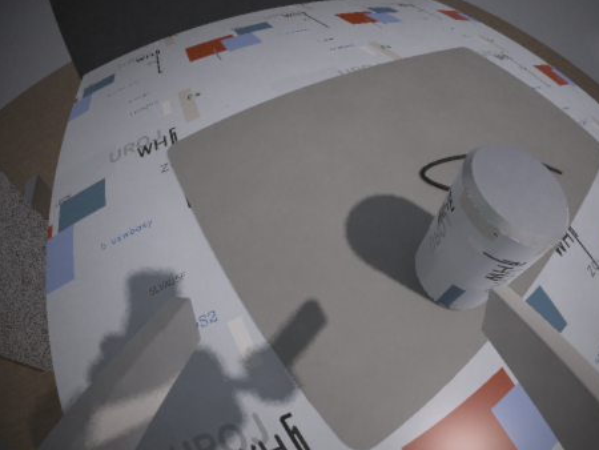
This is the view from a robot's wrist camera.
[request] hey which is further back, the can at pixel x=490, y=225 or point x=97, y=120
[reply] point x=97, y=120
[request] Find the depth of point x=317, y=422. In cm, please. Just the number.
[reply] 17.1
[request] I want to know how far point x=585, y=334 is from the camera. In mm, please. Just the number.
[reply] 171
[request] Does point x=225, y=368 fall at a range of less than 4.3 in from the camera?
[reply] no
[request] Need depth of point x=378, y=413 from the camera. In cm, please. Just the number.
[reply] 16.8
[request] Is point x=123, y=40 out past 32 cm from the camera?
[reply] yes
